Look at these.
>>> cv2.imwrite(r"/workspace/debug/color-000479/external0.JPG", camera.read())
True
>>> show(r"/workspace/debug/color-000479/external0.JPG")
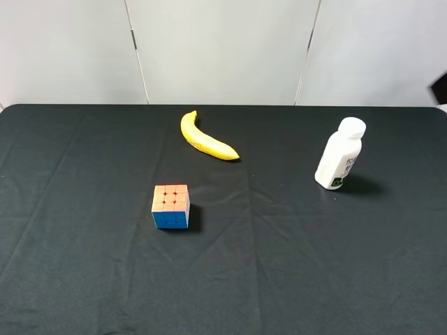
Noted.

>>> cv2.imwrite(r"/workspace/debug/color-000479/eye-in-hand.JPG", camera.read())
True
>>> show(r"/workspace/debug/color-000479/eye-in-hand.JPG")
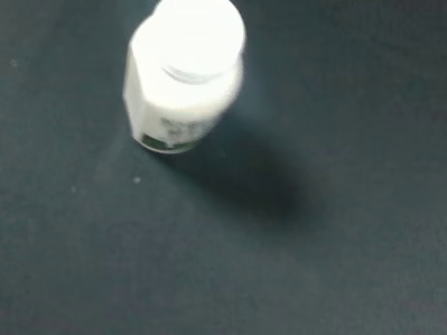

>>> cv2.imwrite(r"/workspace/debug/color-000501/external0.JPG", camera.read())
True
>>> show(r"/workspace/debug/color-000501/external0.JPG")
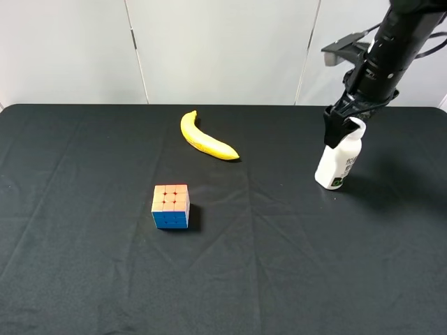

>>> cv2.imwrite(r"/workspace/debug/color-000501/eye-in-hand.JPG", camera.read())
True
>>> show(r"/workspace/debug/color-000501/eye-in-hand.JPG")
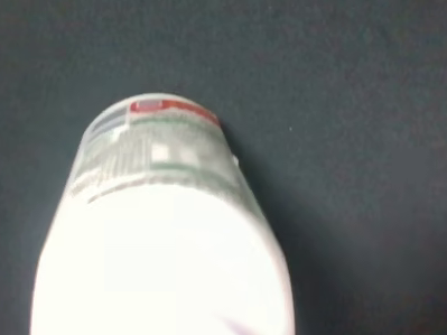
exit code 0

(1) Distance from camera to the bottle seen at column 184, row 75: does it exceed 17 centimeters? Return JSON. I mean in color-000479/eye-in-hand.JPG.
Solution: {"value": true}
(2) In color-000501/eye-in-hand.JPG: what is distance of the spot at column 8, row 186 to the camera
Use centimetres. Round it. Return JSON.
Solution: {"value_cm": 24}
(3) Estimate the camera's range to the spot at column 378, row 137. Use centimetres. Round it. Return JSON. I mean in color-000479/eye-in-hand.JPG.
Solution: {"value_cm": 48}
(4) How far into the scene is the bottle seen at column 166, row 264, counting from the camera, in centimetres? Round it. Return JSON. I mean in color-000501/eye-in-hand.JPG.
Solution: {"value_cm": 12}
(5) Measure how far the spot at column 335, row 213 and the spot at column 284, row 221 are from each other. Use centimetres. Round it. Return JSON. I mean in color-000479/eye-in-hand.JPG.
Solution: {"value_cm": 4}
